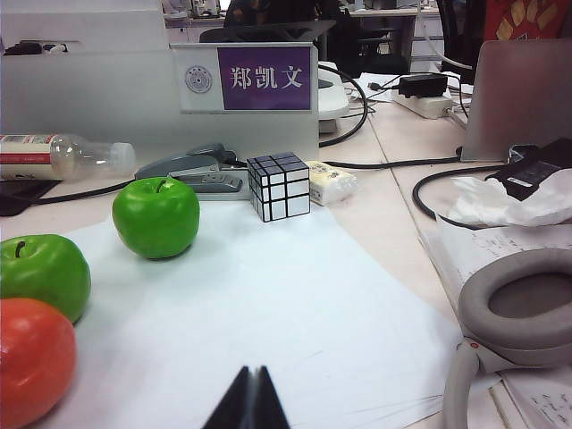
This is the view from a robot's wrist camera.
Tell me the distance from the viewpoint to the spot at column 510, row 309. Use a full sentence.
The depth of the spot at column 510, row 309 is 27.8 centimetres.
how far away is the spot at column 330, row 88 from the camera in this shot
Use a full sentence.
The range from the camera to the spot at column 330, row 88 is 79.6 centimetres.
what is distance of the spot at column 385, row 191 to the camera
Use a full sentence.
From the lens, the spot at column 385, row 191 is about 52.0 centimetres away.
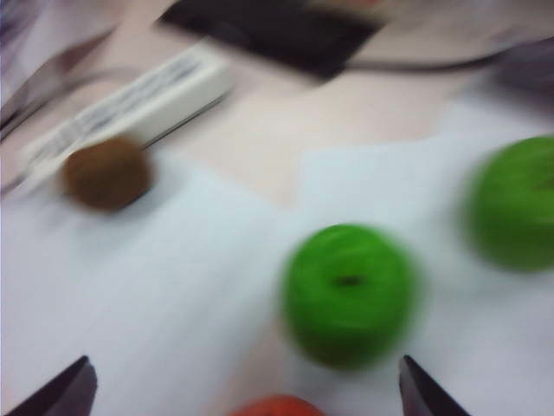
Tell me the distance from the viewpoint to the spot at column 169, row 250. Use a full sentence.
The depth of the spot at column 169, row 250 is 31.6 centimetres.
how far away is the spot at column 509, row 217 from the camera in this shot
Use a full sentence.
The range from the camera to the spot at column 509, row 217 is 21.5 centimetres.
what is distance of the spot at column 312, row 68 to the camera
Use a full sentence.
From the lens, the spot at column 312, row 68 is about 39.3 centimetres away.
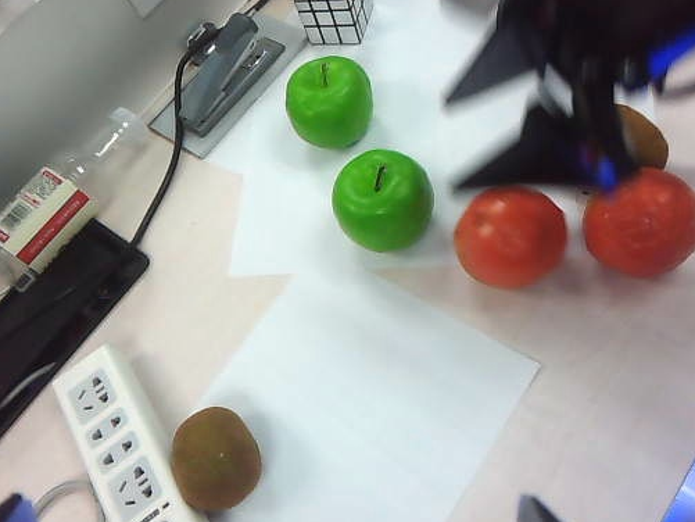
Tell me the distance from the viewpoint to the spot at column 143, row 82. Use a full sentence.
The depth of the spot at column 143, row 82 is 66.7 centimetres.
how far away is the spot at column 15, row 196 from the camera in this shot
Use a full sentence.
The range from the camera to the spot at column 15, row 196 is 58.5 centimetres.
what is distance of the spot at column 396, row 483 to the camera
Use a full sentence.
From the lens, the spot at column 396, row 483 is about 44.7 centimetres away.
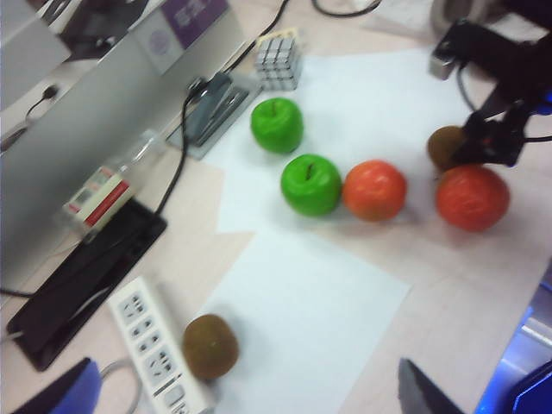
Tell me the distance from the viewpoint to the spot at column 515, row 101. Use a full sentence.
The depth of the spot at column 515, row 101 is 36.5 centimetres.
how far away is the spot at column 317, row 193 from the camera in this shot
Use a full sentence.
The range from the camera to the spot at column 317, row 193 is 47.8 centimetres.
what is distance of the spot at column 502, row 209 to the camera
Use a full sentence.
From the lens, the spot at column 502, row 209 is about 42.3 centimetres away.
